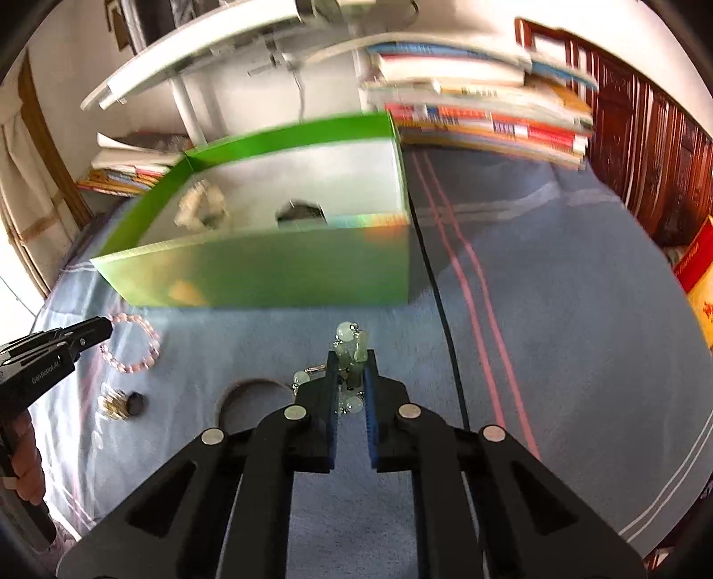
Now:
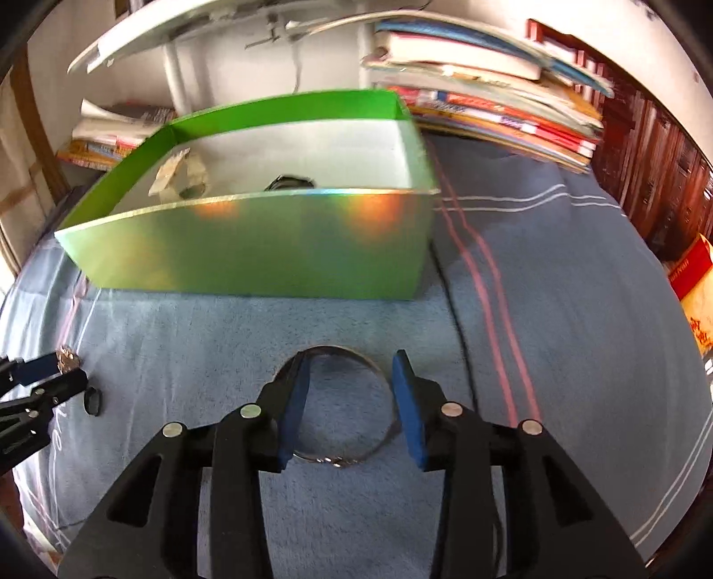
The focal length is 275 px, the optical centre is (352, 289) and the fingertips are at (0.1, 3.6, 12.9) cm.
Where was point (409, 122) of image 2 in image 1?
[398, 146]
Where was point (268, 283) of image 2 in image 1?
[283, 297]
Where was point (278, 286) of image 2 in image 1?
[292, 299]
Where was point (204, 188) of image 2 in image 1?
[224, 214]
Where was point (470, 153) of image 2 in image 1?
[466, 163]
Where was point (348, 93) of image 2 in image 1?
[347, 119]
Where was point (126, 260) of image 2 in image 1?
[159, 283]
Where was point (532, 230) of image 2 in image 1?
[523, 233]
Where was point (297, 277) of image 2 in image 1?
[308, 291]
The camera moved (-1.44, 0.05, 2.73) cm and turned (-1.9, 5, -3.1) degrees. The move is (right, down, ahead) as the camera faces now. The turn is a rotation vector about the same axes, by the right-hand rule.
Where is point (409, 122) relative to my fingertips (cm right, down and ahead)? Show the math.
Match in image 1: (398, 146)
Lens distortion: too large to triangulate
Estimated depth ≈ 15.0 cm
Right of the camera ≈ 3.7 cm
Down from the camera ≈ -10.7 cm
Offset = (right, down, depth) - fingertips = (3.7, -10.7, 15.0) - (0.1, 3.6, 12.9) = (3.6, -14.3, 2.1) cm
Between the fingers? no
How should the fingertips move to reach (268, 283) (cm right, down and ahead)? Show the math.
Match in image 1: (283, 297)
Lens distortion: too large to triangulate
Estimated depth ≈ 14.9 cm
Right of the camera ≈ -4.7 cm
Down from the camera ≈ -0.4 cm
Offset = (right, down, depth) - fingertips = (-4.7, -0.4, 14.9) - (0.1, 3.6, 12.9) = (-4.8, -4.0, 2.0) cm
Between the fingers? no
